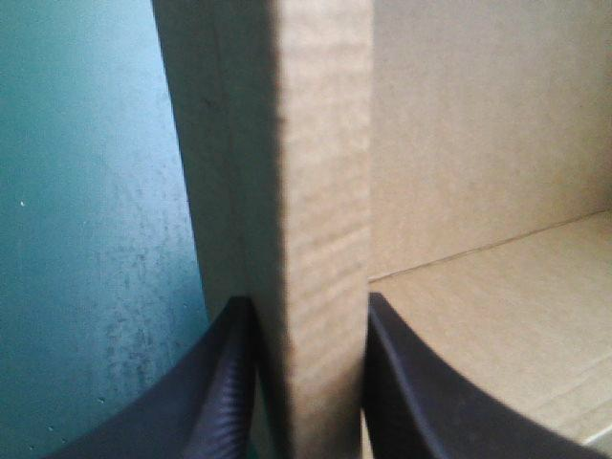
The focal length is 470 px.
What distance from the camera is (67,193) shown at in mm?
329

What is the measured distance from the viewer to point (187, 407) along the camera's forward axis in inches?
2.80

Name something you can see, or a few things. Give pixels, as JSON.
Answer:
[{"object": "box", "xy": [315, 191]}]

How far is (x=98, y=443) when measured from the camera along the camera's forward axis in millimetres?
62

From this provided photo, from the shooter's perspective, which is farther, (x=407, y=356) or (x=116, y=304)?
(x=116, y=304)

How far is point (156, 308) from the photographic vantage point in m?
0.319

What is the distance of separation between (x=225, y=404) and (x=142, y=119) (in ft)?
1.075

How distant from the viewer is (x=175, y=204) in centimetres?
35.3

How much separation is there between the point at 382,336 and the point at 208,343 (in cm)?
3.4

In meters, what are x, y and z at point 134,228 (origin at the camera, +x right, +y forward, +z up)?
(-0.118, 0.335, -0.016)

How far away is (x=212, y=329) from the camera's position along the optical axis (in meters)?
0.098

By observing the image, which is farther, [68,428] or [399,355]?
[68,428]

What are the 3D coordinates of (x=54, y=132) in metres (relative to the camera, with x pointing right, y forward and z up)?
(-0.177, 0.342, 0.053)

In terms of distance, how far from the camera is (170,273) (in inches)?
13.05

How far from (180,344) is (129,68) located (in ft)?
0.727

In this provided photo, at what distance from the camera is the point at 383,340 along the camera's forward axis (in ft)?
0.301

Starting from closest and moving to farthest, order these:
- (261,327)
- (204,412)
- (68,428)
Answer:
(204,412) < (261,327) < (68,428)

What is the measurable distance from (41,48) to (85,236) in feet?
0.507
